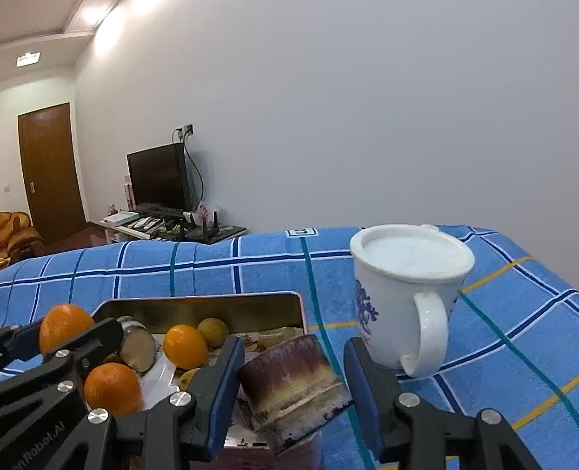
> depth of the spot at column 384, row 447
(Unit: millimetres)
57 millimetres
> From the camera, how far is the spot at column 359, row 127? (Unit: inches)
43.3 inches
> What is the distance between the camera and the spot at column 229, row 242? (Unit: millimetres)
331 millimetres
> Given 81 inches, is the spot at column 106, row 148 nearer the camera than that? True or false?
False
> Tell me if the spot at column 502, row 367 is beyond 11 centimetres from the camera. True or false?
True
